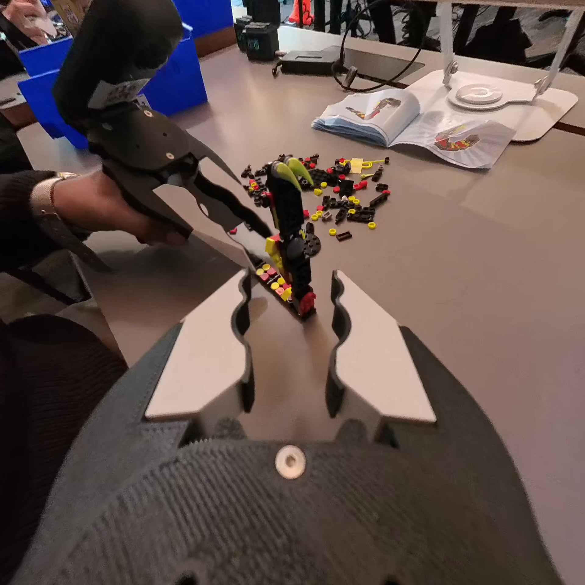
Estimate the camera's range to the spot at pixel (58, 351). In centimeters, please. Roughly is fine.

25 cm.

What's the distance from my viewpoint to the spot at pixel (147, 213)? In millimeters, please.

188 mm.

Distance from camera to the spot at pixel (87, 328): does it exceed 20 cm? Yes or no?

Yes.

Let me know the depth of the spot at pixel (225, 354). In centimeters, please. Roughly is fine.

8 cm.

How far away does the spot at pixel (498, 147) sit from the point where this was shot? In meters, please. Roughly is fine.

0.32 m.

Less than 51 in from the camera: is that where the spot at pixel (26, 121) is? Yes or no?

Yes.

